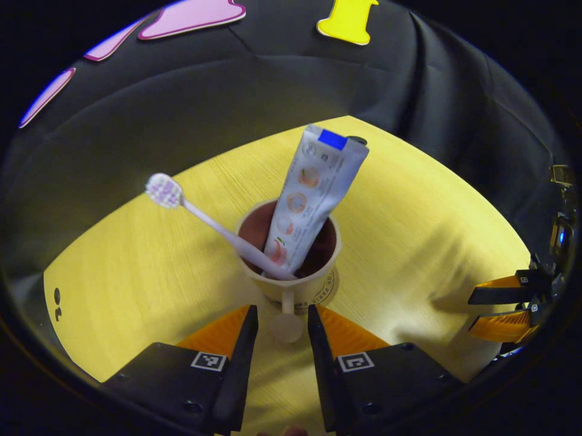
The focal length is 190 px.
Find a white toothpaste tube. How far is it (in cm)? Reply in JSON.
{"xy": [329, 156], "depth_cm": 11.0}
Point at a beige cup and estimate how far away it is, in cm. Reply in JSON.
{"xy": [253, 224], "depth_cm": 16.1}
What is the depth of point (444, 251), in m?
0.197
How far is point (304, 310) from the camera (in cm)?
17.6
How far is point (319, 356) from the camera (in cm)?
8.0
